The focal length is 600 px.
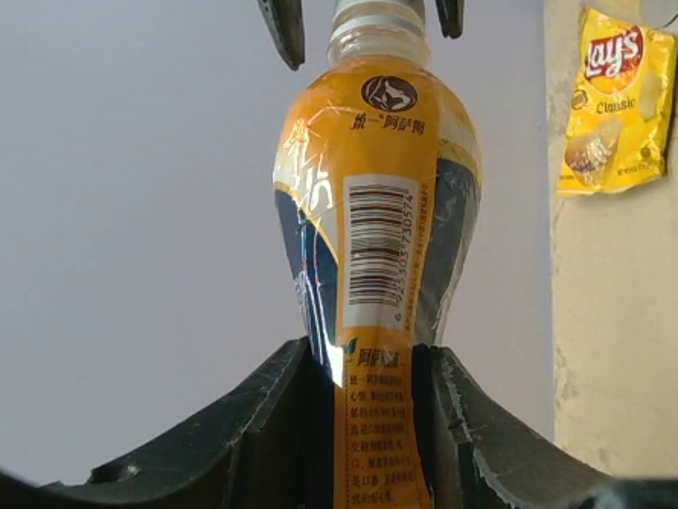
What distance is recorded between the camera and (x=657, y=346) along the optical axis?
53.3cm

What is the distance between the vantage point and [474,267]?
2.504 ft

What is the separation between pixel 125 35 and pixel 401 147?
0.677 metres

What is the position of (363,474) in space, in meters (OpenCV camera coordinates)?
(0.005, 0.042, 0.113)

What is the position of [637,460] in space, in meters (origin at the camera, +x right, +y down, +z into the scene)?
(0.289, 0.200, 0.542)

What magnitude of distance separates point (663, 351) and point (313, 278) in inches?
19.85

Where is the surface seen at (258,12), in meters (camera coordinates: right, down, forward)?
(-0.099, -0.302, 0.758)

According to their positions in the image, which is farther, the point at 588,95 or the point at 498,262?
the point at 498,262

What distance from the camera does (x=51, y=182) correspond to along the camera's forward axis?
67.1 centimetres

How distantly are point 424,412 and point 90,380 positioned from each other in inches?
24.26

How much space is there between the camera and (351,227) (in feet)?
0.438

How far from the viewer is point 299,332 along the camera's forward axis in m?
0.695

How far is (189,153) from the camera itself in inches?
28.01

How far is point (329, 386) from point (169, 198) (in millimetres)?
609

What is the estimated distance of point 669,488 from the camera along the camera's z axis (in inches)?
1.21

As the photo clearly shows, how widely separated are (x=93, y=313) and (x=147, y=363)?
7.6 centimetres

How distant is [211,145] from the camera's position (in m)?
0.719

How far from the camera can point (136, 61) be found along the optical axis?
718 mm

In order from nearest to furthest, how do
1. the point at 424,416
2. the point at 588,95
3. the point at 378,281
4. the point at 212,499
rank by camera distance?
the point at 212,499
the point at 424,416
the point at 378,281
the point at 588,95

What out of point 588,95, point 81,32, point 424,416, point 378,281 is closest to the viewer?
point 424,416

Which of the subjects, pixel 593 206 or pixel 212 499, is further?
pixel 593 206

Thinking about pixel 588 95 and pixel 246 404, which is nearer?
pixel 246 404

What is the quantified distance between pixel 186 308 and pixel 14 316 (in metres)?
0.166
